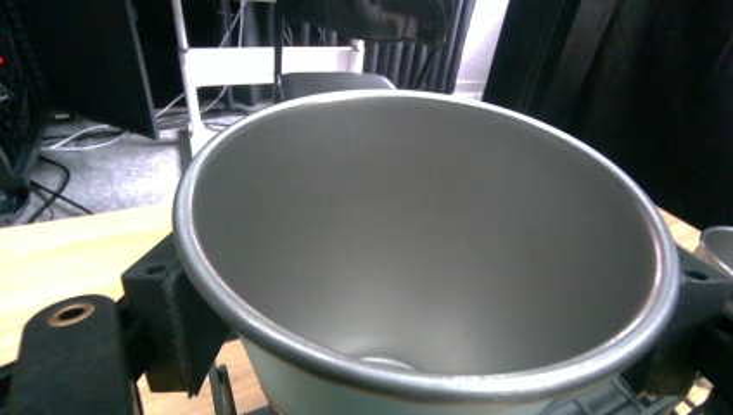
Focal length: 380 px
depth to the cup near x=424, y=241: 13.3 centimeters
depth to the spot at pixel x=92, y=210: 124.6 centimeters
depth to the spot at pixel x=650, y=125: 117.0 centimeters
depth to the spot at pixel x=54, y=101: 157.6 centimeters
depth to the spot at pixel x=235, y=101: 194.8 centimeters
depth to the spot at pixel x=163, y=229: 31.4 centimeters
